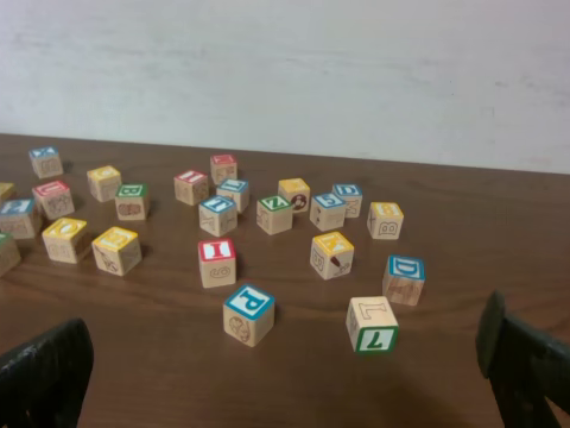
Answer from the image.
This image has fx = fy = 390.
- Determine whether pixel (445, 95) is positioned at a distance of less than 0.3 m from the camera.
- nope
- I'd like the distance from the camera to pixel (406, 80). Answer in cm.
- 55.6 cm.
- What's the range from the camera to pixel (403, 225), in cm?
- About 46.0 cm from the camera.
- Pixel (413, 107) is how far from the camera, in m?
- 0.577 m from the camera.
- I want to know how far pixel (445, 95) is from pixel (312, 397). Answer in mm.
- Around 477 mm, point to point.
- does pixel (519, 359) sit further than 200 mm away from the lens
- nope
